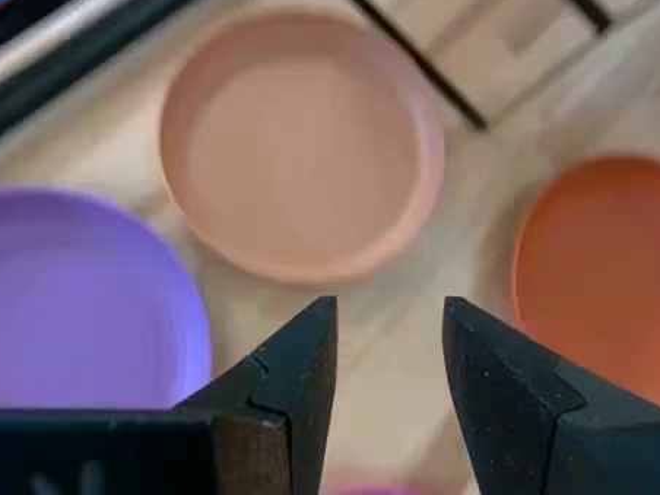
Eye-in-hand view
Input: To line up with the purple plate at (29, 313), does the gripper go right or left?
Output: Left.
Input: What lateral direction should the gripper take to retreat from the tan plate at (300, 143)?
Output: Right.
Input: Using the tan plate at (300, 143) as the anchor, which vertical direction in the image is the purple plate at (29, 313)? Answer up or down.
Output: Down.
